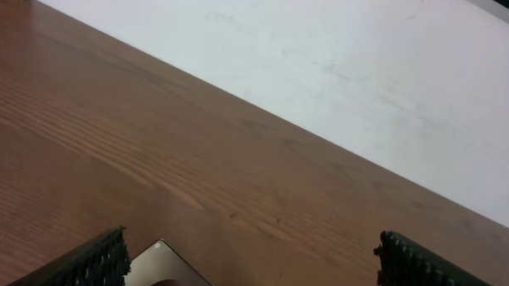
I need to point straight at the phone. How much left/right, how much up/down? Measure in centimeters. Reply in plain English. Translate 8.5 centimetres left and 12.1 centimetres down.
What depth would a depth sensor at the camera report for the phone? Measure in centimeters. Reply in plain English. I'd say 23.2 centimetres.
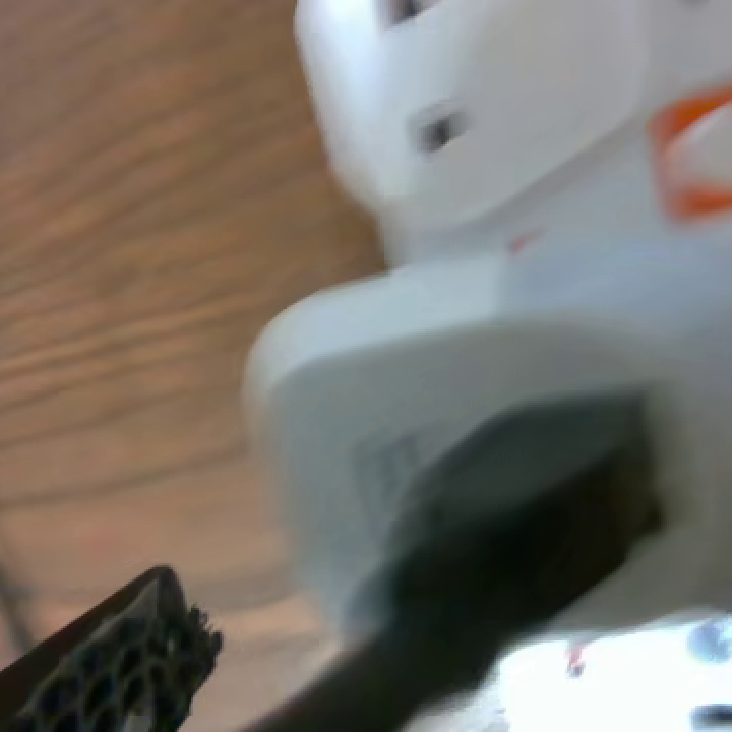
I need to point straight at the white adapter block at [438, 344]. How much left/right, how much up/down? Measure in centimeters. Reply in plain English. Translate 0.0 centimetres left and 4.3 centimetres up.
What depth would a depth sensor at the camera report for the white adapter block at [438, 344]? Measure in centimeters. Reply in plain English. I'd say 7.1 centimetres.
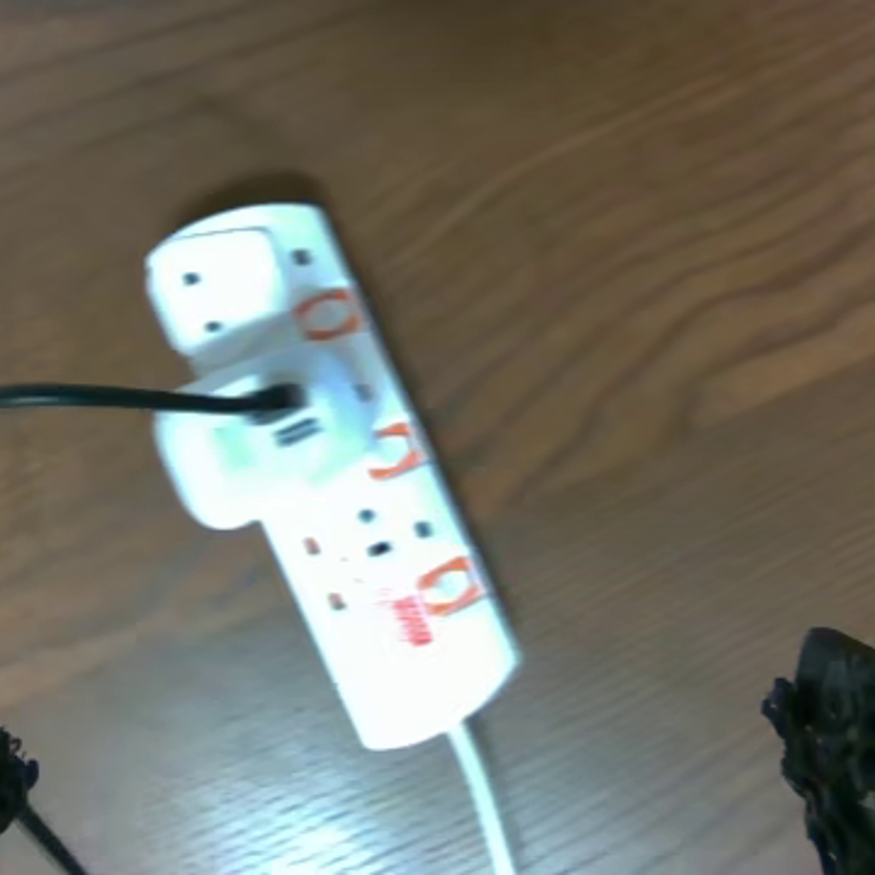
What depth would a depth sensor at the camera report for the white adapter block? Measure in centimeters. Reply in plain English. I'd say 26.4 centimetres.
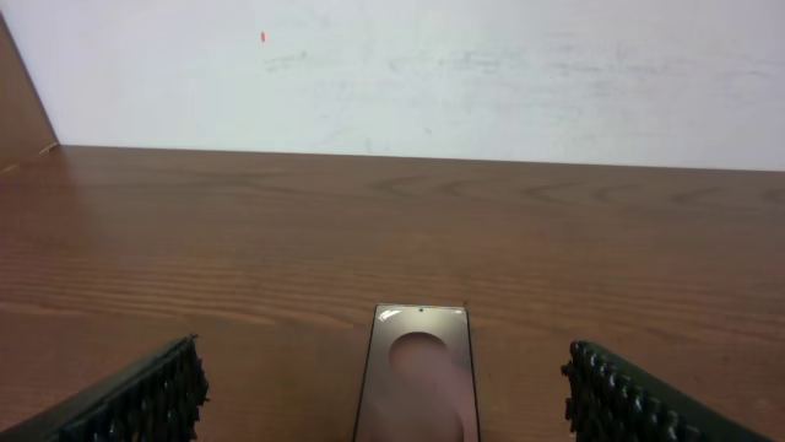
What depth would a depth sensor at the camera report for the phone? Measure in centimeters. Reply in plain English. I'd say 27.1 centimetres.
